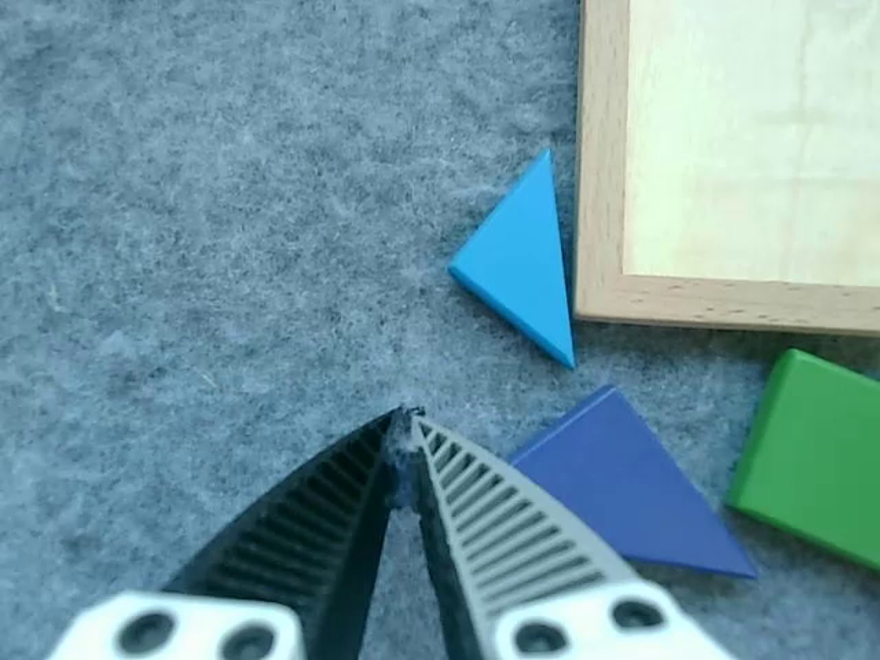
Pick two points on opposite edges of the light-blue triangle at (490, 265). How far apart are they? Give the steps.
Real size ~ 2.3 cm
Opposite edges: (450, 270), (563, 258)
Apparent size = sqrt((563 - 450)**2 + (270 - 258)**2) = 114 px
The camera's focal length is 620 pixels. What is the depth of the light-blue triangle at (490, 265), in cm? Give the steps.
Depth = focal length * real size / apparent size = 620 * 2.3 / 114 = 12.5 cm
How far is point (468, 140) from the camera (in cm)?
14.0
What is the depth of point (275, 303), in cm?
13.9
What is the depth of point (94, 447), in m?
0.137
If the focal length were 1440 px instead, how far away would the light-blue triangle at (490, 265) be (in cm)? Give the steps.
Depth = focal length * real size / apparent size = 1440 * 2.3 / 114 = 29.1 cm
